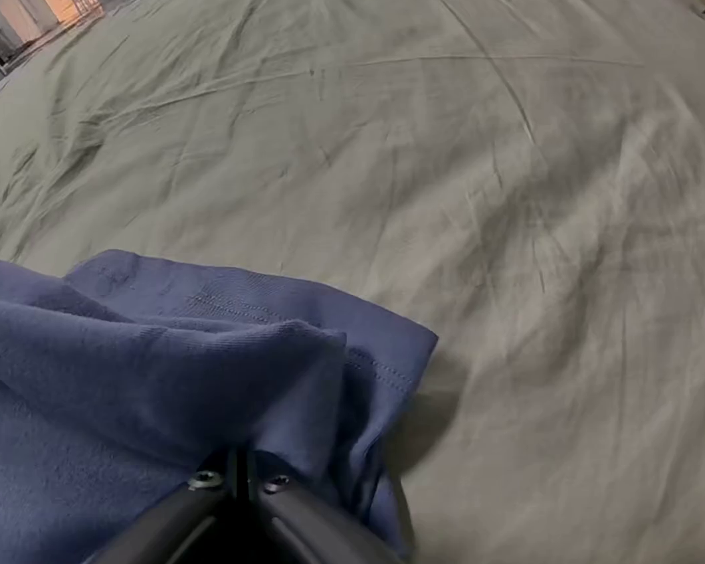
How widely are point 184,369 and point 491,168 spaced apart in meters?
0.16

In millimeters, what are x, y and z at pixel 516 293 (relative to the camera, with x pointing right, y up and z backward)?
(62, -4, -135)

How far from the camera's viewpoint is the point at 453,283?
141 millimetres

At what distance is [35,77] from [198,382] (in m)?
0.81

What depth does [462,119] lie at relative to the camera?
7.47 inches

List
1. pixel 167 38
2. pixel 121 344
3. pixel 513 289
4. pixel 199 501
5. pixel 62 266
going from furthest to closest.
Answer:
pixel 167 38, pixel 62 266, pixel 513 289, pixel 121 344, pixel 199 501

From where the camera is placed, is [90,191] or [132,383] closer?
[132,383]

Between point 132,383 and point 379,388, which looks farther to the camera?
point 379,388

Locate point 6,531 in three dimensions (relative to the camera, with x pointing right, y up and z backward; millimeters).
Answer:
(-103, -82, -65)

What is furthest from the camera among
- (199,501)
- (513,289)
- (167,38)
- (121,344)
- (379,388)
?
(167,38)

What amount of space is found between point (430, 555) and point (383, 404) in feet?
0.16

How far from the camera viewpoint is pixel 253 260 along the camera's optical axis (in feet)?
0.51

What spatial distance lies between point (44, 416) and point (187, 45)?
1.247 ft

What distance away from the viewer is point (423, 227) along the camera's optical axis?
0.15 meters

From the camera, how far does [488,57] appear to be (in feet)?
0.73

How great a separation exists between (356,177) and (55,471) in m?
0.17

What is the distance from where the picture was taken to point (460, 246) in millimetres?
148

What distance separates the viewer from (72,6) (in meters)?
4.13

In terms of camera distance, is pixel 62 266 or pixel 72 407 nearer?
pixel 72 407

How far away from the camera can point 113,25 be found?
0.51 metres

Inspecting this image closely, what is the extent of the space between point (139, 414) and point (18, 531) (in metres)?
0.06

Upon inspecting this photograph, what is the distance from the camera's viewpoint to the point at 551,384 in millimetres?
116

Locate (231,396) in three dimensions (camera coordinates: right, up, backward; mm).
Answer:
(-33, -33, -99)
